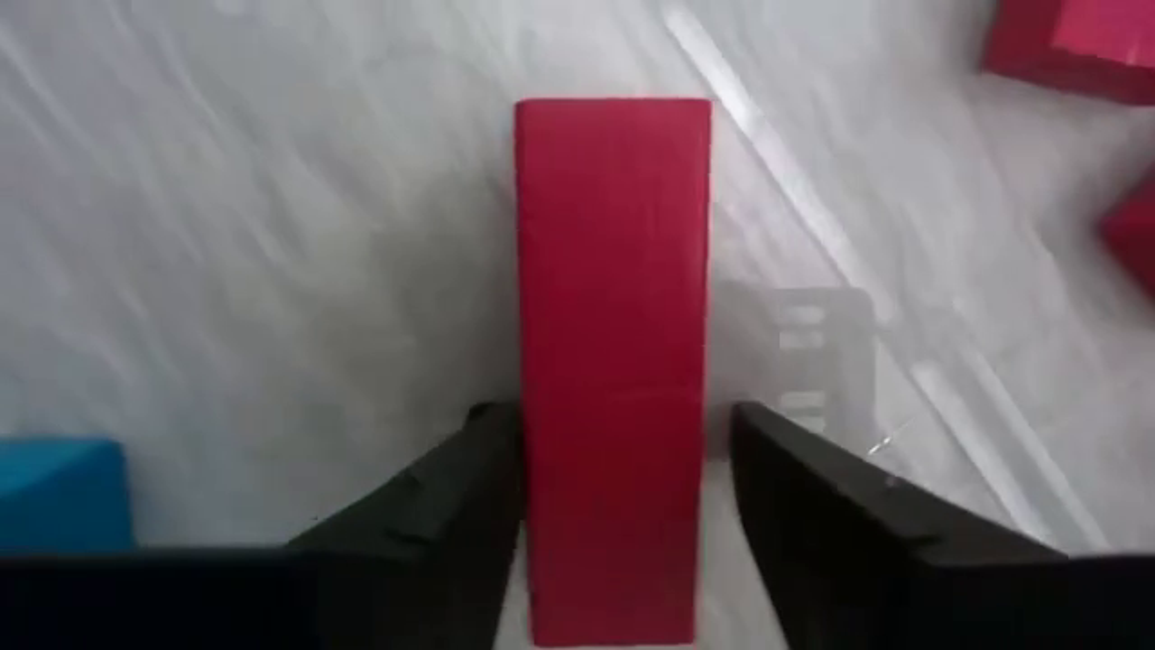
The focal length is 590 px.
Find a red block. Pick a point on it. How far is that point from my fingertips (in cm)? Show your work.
Where the fingertips would meet: pixel (632, 424), depth ≈ 10.9 cm
Red block: pixel (610, 152), depth ≈ 7.7 cm
Forward = object depth - fingertip depth = 7.7 - 10.9 = -3.2 cm
Right of the fingertips ≈ -0.6 cm
Down from the fingertips ≈ -4.1 cm
Total distance = sqrt(forward^2 + right^2 + down^2) = sqrt((-3.2)^2 + (-0.6)^2 + (-4.1)^2) = 5.2 cm
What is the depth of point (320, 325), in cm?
9.9
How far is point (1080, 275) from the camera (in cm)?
10.0
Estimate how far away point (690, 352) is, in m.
0.083
